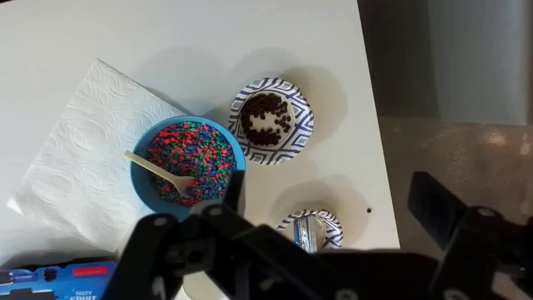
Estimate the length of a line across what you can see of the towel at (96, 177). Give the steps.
Physical size ~ 28.2 cm
Endpoints: (64, 232), (149, 91)
Size in the image = sqrt((149 - 64)**2 + (232 - 91)**2) = 165 px
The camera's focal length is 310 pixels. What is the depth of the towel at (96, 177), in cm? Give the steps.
Depth = focal length * physical size / size in the image = 310 * 28.2 / 165 = 53.0 cm
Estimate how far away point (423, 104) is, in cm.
104.2
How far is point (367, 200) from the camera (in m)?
0.649
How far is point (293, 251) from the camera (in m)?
0.087
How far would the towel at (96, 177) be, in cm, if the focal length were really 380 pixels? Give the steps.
Depth = focal length * physical size / size in the image = 380 * 28.2 / 165 = 64.9 cm
